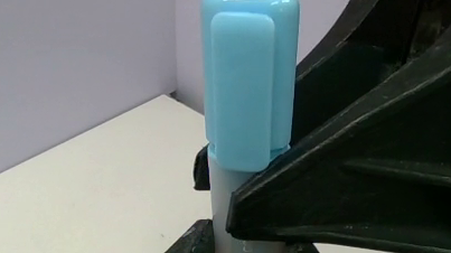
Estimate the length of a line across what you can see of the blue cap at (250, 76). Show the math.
Real size ≈ 2.2 cm
Edges: (205, 76), (294, 76)
Size in the image = 294 - 205 = 89 px
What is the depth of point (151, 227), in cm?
68.0
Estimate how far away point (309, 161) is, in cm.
11.8
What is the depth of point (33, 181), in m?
0.720
